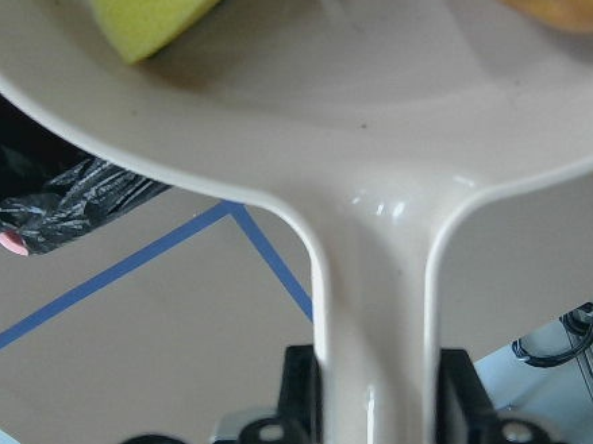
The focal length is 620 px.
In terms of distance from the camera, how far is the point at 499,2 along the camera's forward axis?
0.185m

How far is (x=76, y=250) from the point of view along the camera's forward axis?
437 millimetres

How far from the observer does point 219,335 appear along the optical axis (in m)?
0.482

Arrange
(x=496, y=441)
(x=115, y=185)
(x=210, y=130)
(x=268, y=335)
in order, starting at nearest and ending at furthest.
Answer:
(x=496, y=441) < (x=210, y=130) < (x=115, y=185) < (x=268, y=335)

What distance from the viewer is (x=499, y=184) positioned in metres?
0.148

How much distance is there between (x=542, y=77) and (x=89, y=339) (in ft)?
1.271

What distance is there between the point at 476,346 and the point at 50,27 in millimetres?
431

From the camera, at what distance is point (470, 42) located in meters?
0.185

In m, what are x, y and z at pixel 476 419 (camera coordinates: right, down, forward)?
(0.034, 0.037, 0.115)

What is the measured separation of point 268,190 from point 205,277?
0.317 m

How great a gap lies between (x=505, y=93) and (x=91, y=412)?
1.400 ft

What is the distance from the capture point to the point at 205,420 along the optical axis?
50.9cm

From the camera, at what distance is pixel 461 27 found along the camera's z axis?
0.186m

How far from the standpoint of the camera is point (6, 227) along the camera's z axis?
0.313m

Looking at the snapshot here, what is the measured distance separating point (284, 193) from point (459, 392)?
0.062 m

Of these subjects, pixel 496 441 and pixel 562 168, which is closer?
pixel 496 441

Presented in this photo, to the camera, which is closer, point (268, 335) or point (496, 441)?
point (496, 441)

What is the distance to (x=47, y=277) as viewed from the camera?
0.442 m

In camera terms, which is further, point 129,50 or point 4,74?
point 129,50

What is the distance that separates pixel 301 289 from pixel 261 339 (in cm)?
5.4

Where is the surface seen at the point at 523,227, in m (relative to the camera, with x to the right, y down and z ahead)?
(0.172, 0.004, 0.467)

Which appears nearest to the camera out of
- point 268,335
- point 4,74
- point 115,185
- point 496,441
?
point 496,441

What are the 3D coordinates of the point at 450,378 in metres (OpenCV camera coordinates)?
(0.033, 0.034, 0.132)
